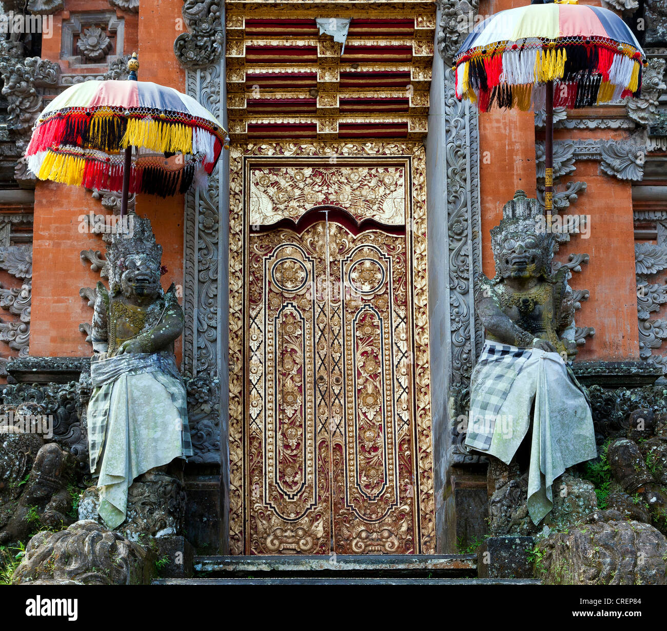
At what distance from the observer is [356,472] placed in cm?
1219

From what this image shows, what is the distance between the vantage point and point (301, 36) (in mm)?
12633

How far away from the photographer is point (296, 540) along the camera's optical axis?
1196 cm

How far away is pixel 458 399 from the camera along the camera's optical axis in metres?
11.3

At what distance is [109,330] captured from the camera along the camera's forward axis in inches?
423

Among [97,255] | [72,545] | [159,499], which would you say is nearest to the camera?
[72,545]

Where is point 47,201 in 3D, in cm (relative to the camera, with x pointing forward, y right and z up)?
(1224, -294, 117)

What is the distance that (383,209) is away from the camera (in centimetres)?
1293

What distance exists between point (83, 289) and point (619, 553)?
19.7ft

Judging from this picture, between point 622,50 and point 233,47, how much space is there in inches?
164

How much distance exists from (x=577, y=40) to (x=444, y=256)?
2.48 meters

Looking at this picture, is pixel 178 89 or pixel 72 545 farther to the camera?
pixel 178 89

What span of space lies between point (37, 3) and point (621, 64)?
6267 millimetres

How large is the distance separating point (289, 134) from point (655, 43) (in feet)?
13.5

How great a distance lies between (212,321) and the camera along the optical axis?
38.2 ft

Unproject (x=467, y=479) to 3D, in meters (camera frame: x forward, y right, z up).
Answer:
(11.16, 1.26, -1.54)

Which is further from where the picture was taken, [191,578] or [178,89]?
[178,89]

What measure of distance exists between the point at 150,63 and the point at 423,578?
605 centimetres

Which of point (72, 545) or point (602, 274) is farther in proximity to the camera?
point (602, 274)

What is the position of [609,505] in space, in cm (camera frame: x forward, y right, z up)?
(1003, 233, -160)

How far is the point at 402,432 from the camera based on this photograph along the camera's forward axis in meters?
12.3

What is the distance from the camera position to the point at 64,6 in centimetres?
1291

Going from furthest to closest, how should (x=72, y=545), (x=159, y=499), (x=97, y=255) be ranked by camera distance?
1. (x=97, y=255)
2. (x=159, y=499)
3. (x=72, y=545)
